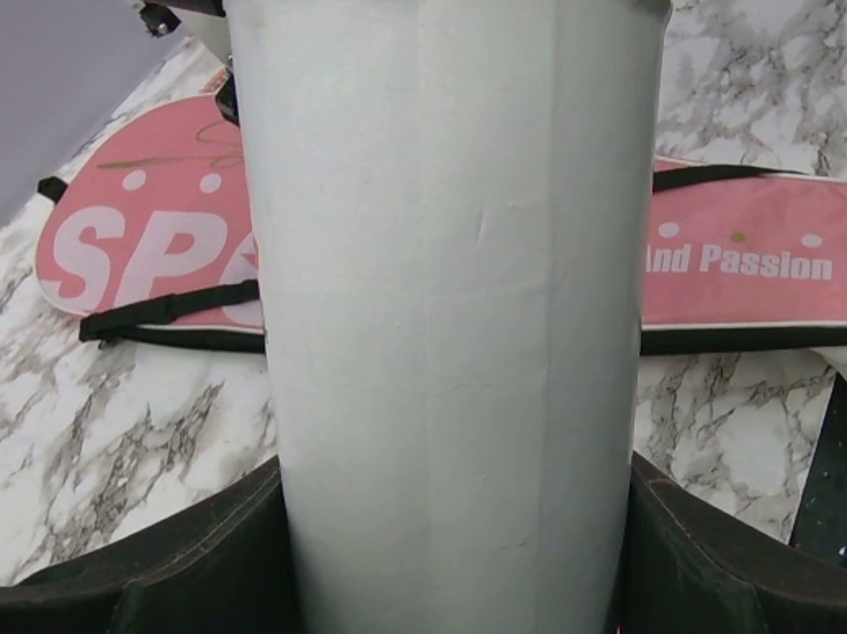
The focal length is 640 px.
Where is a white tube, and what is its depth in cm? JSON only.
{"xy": [448, 133], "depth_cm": 7.4}
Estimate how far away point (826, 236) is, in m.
0.351
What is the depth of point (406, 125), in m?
0.074
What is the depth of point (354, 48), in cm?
7.3
